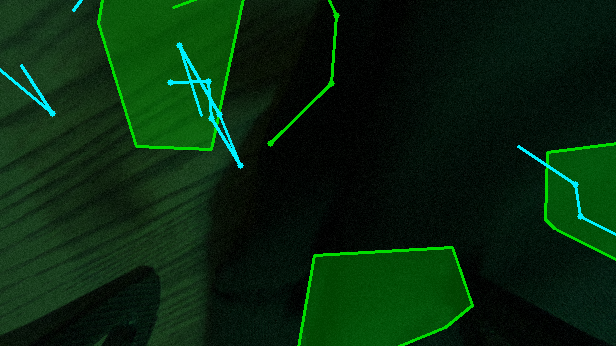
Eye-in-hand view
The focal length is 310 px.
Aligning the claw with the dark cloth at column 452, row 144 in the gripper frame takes 1.6 inches to the right and 1.7 inches up.
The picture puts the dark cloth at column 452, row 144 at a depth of 3.3 inches.
